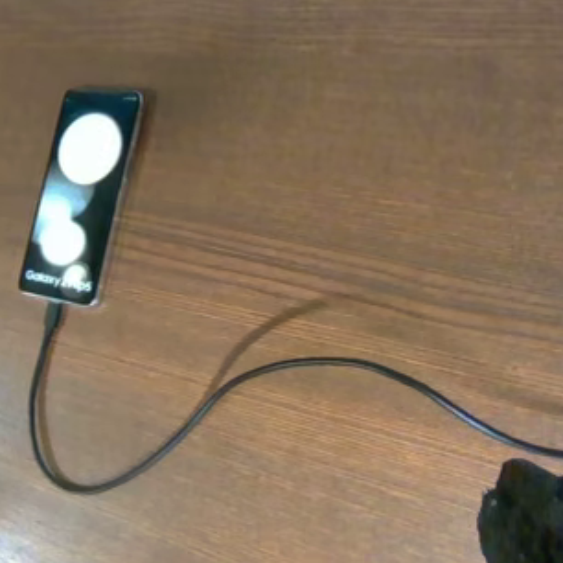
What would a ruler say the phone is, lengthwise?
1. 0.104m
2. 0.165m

2

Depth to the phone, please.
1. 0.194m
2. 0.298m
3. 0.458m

3

